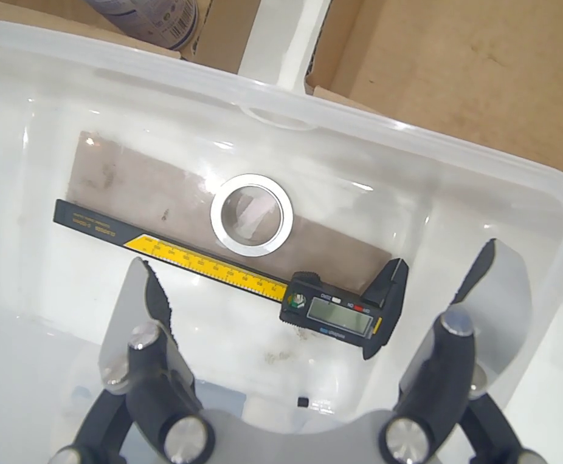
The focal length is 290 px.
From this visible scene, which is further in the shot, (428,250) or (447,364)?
(428,250)

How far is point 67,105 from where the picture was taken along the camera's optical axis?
0.623ft

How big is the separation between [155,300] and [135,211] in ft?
0.380

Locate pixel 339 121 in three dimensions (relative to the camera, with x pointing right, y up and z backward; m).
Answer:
(0.017, 0.033, -0.087)

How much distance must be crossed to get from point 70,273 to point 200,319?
0.098 metres

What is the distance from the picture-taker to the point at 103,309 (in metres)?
0.212

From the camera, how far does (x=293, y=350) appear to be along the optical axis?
0.667 feet

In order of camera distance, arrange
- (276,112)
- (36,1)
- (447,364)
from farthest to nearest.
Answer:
(36,1), (276,112), (447,364)

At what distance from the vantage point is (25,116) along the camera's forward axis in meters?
0.194

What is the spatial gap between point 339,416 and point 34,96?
0.305 m

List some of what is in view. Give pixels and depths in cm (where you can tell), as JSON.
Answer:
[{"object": "metal ring", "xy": [250, 214]}, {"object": "flat brown plate", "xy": [122, 178], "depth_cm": 19.4}, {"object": "caliper", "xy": [231, 275], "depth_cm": 18.9}]

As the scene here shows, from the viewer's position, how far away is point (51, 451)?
5.51 inches

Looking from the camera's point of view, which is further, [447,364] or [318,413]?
[318,413]

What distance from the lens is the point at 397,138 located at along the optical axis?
86 millimetres

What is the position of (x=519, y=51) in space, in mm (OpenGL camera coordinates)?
(142, 109, -160)

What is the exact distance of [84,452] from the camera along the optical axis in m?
0.065

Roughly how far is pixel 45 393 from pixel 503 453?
9.28 inches

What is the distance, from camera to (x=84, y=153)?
19.4 cm
